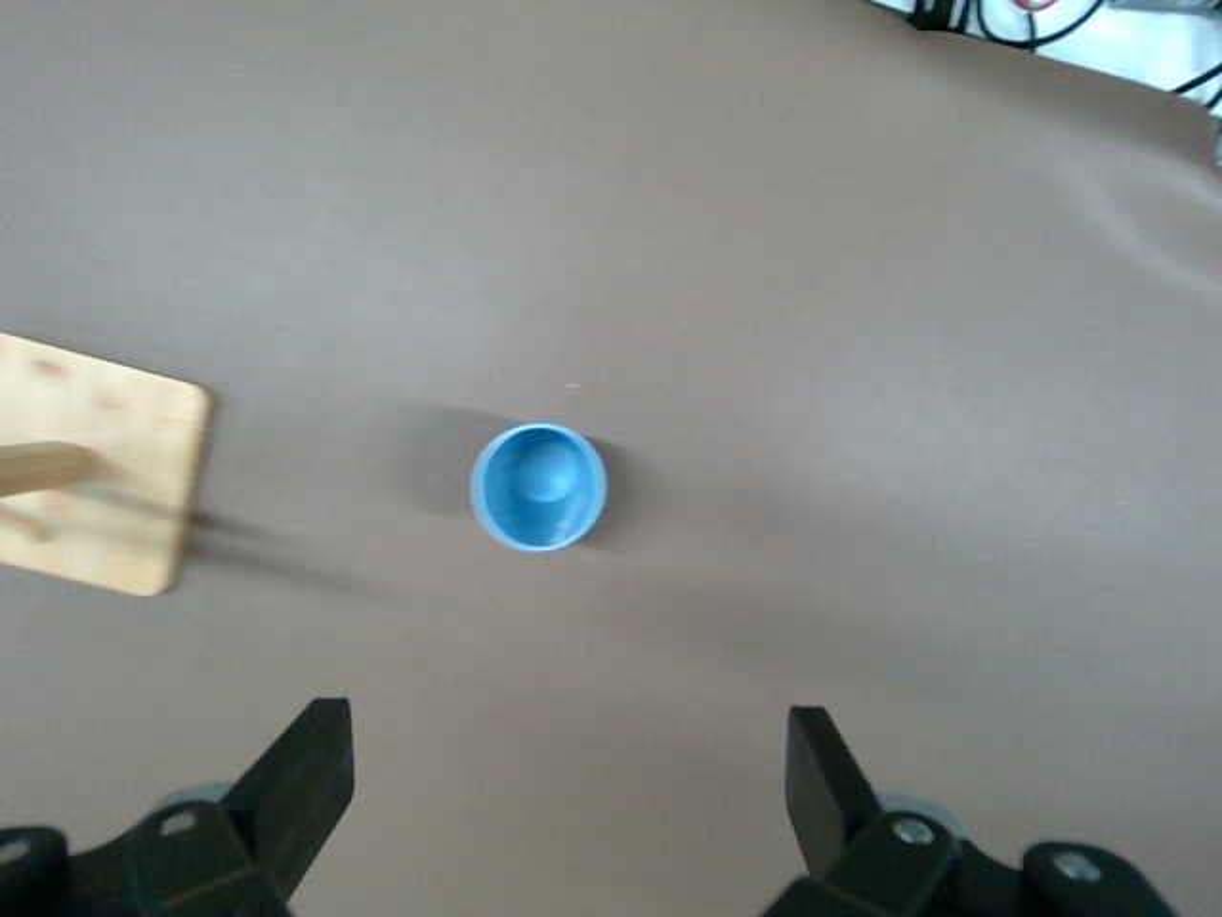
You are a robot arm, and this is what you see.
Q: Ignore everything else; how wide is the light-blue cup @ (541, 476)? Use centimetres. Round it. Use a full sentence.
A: The light-blue cup @ (541, 476) measures 10 centimetres across.
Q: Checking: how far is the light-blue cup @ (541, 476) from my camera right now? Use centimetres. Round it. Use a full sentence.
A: The light-blue cup @ (541, 476) sits 55 centimetres from the camera.
